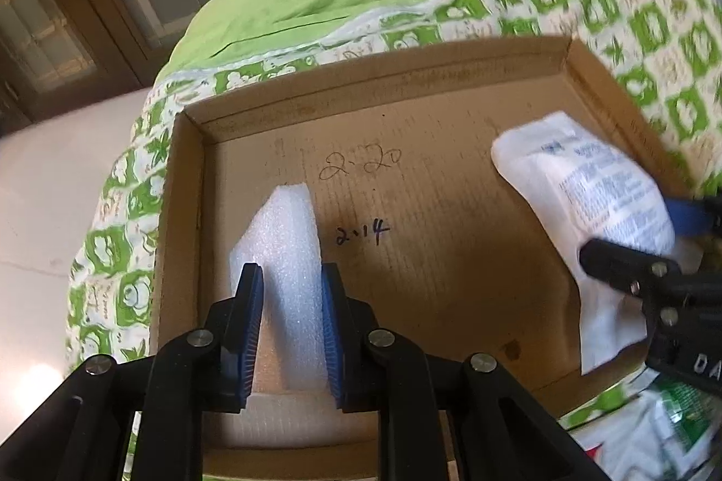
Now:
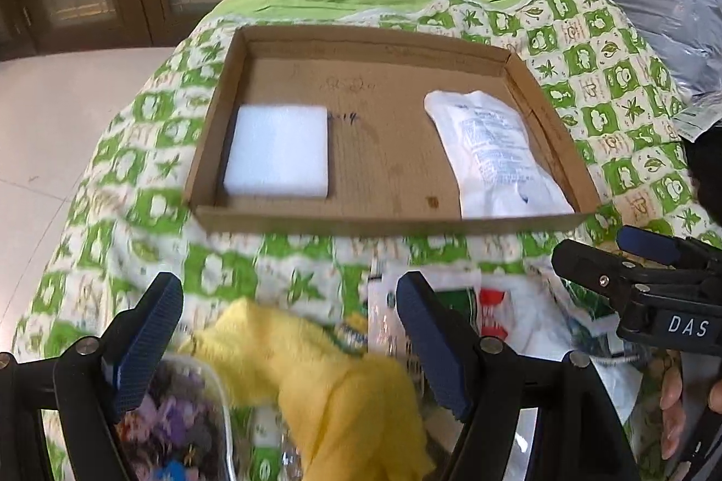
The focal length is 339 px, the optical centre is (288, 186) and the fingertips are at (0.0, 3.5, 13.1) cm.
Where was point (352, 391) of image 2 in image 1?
out of view
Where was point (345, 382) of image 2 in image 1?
out of view
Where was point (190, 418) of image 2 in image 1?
out of view
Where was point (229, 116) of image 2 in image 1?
[196, 256]
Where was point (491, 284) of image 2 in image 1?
[585, 444]
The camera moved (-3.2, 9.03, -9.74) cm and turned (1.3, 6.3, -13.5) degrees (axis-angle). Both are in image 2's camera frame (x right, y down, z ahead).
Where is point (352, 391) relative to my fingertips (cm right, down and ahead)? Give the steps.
Match in image 1: out of view, so can't triangulate
Estimated depth ≈ 11.2 cm
Right of the camera ≈ 2.5 cm
Down from the camera ≈ 7.9 cm
From the fingertips = (right, down, depth) - fingertips = (2.5, 7.9, 11.2) - (0.0, 3.5, 13.1) = (2.5, 4.4, -1.9) cm
Between the fingers? no
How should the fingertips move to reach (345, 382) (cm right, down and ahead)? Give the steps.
Match in image 1: out of view, so can't triangulate
Estimated depth ≈ 11.7 cm
Right of the camera ≈ 2.2 cm
Down from the camera ≈ 7.8 cm
From the fingertips = (right, down, depth) - fingertips = (2.2, 7.8, 11.7) - (0.0, 3.5, 13.1) = (2.2, 4.3, -1.4) cm
Between the fingers? no
